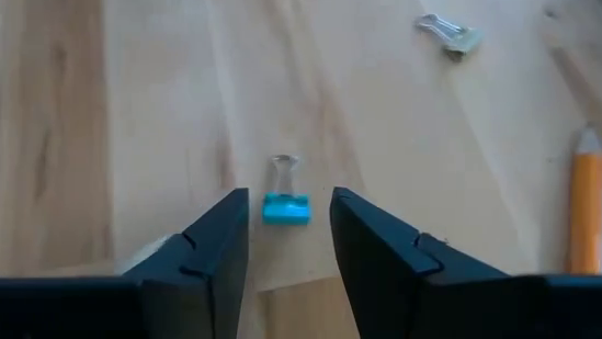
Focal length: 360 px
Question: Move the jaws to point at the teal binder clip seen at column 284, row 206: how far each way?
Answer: 0.003 meters left; 0.006 meters down.

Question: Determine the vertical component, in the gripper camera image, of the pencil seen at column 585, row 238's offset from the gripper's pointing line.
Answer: 0.016 meters down.

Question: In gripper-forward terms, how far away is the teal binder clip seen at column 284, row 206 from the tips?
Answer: 0.009 meters.

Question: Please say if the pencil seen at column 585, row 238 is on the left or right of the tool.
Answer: Right.

